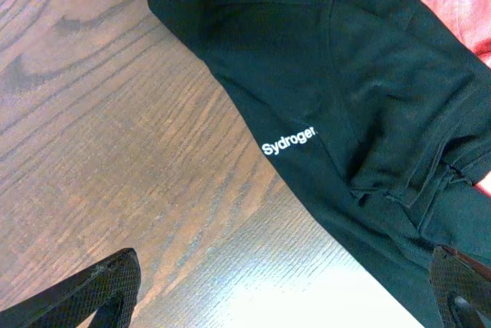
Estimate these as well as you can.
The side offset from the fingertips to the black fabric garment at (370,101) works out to 8.8 centimeters right.
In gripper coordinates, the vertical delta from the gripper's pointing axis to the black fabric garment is 0.4 centimeters up.
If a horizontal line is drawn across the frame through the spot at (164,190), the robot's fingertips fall below it.
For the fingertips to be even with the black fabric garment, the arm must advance 22.4 centimeters.
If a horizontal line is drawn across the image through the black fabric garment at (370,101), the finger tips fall below it.
